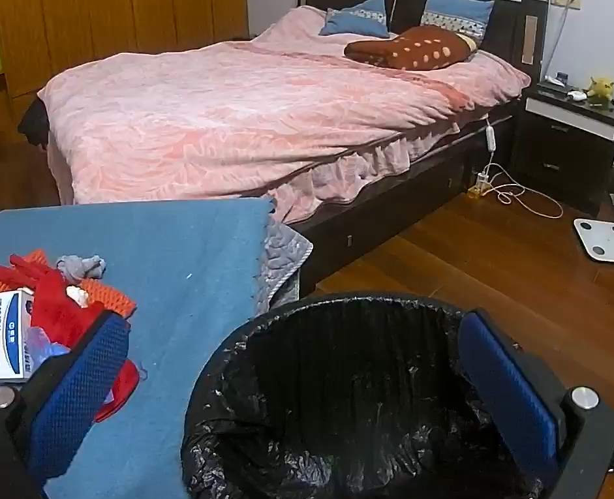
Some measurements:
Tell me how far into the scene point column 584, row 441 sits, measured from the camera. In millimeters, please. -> The camera is 57 mm from point column 584, row 441.
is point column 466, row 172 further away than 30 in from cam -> Yes
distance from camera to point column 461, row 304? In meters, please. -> The camera is 1.154 m from point column 461, row 304.
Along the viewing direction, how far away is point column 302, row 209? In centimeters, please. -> I'd say 107.9 cm.
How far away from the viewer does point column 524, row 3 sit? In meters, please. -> The depth is 1.538 m.
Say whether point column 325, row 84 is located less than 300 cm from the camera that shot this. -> Yes
